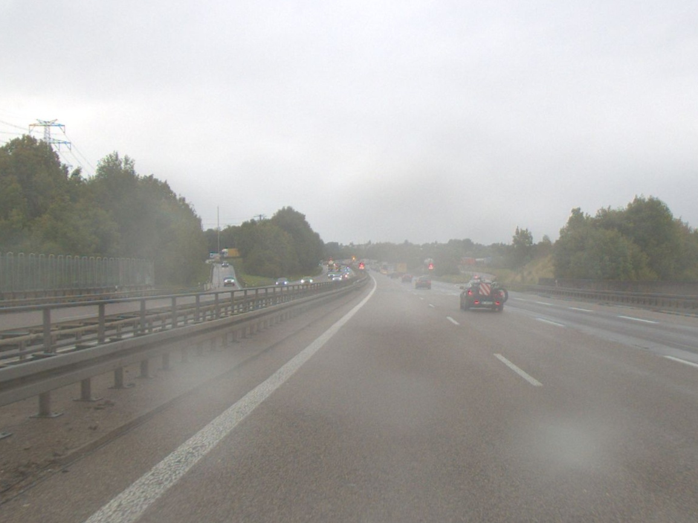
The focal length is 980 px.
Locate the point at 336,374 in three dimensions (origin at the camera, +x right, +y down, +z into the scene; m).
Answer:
(-0.20, 1.81, 16.47)

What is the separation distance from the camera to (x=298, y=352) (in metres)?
20.9

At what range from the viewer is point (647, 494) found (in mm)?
7074

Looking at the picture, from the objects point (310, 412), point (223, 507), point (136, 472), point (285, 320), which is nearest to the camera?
point (223, 507)

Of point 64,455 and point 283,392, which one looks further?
point 283,392

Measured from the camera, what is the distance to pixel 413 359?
63.8 ft

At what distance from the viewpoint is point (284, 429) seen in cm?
1034

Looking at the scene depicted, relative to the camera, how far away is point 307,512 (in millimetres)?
6640

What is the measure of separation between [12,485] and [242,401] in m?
5.45

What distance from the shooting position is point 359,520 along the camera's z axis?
6393 millimetres

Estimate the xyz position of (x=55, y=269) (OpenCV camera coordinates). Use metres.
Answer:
(-21.85, 0.53, 74.55)

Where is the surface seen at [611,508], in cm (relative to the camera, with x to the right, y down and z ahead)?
(178, 160, 651)

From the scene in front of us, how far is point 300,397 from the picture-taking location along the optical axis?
13079mm

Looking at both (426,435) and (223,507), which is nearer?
(223,507)

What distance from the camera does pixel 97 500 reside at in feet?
22.9

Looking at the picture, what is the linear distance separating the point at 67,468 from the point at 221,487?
1.40 meters

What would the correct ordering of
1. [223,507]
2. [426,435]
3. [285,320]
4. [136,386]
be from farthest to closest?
[285,320]
[136,386]
[426,435]
[223,507]

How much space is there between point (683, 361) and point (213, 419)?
11682 mm

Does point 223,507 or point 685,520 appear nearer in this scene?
point 685,520

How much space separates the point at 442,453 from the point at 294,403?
3.79 m

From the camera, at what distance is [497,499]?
6958 millimetres

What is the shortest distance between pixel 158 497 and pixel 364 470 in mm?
1786

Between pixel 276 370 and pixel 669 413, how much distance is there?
7448 millimetres
